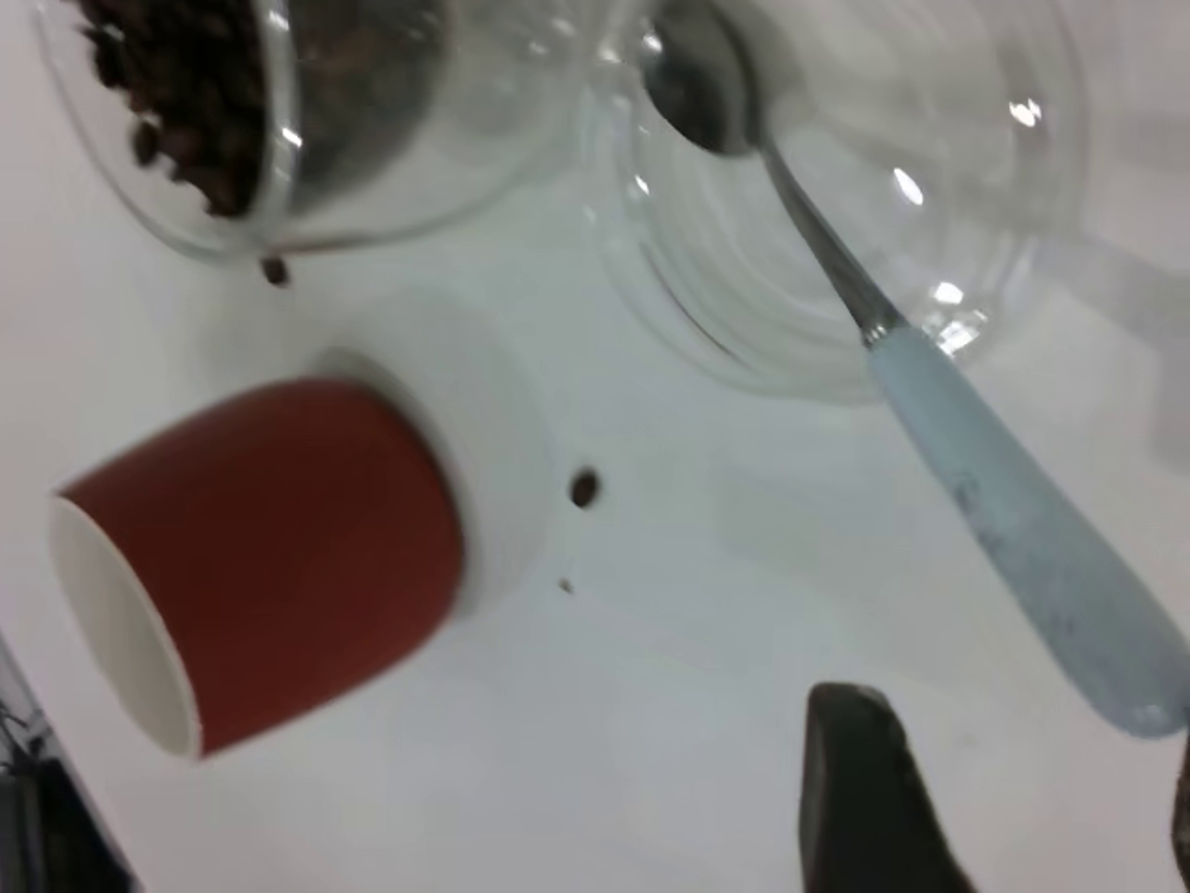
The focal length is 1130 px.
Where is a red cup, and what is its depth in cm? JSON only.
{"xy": [257, 559], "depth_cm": 27.8}
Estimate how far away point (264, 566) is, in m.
0.279
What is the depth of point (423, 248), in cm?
29.1
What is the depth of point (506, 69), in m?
0.244
